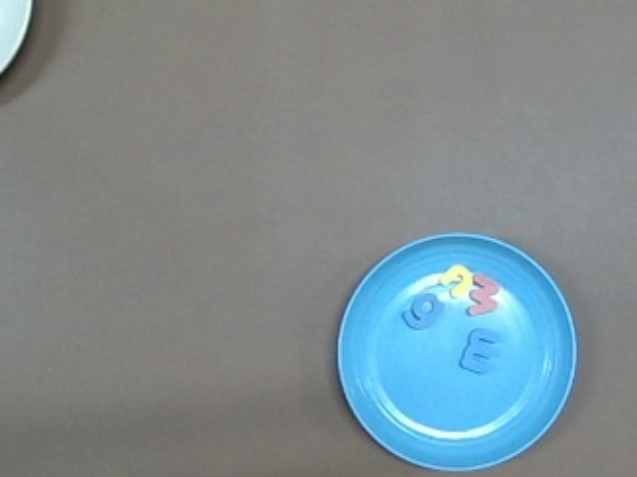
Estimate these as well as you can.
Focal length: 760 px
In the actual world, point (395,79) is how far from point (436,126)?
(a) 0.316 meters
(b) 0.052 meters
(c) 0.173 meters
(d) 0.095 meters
(b) 0.052 meters
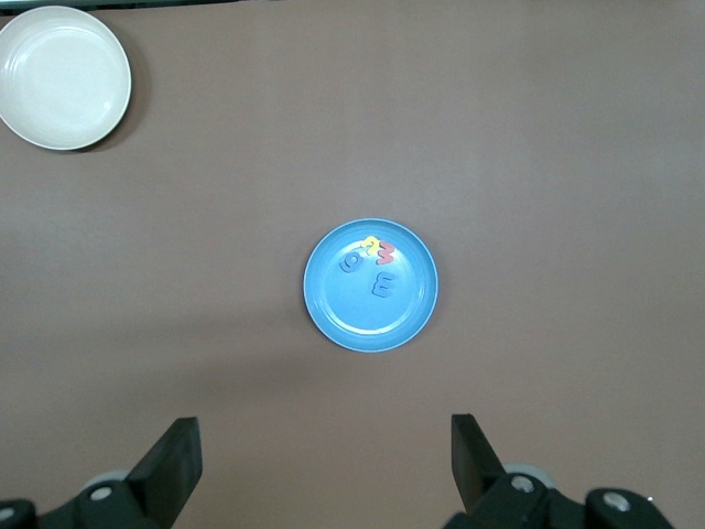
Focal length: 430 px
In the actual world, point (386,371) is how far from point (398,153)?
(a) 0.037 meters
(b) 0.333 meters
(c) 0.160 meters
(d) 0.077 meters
(b) 0.333 meters
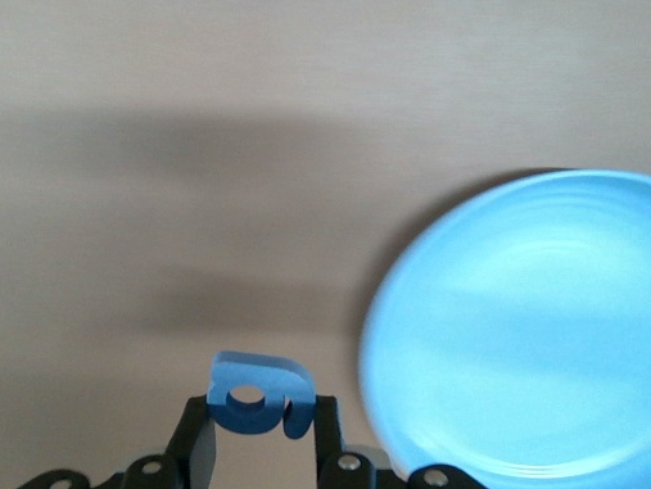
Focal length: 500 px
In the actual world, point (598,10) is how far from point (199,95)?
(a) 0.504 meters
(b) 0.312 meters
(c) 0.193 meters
(c) 0.193 meters
